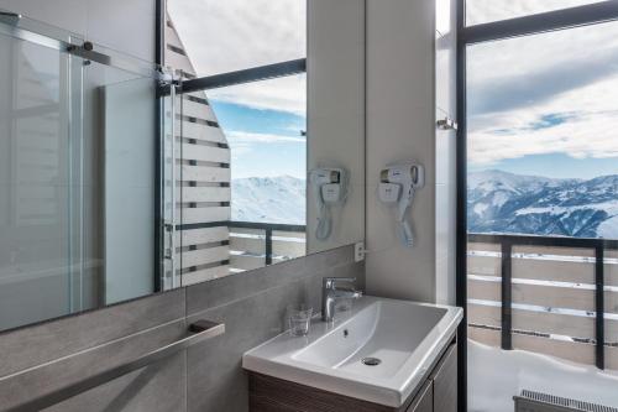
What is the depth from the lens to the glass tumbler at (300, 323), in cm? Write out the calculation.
Opposite edges: (300, 309), (300, 336)
Actual span parallel to the image plane ~ 9.5 cm
Span in the image = 336 - 309 = 27 px
Focal length ~ 420 px
Depth = focal length * actual span / span in the image = 420 * 9.5 / 27 = 147.8 cm
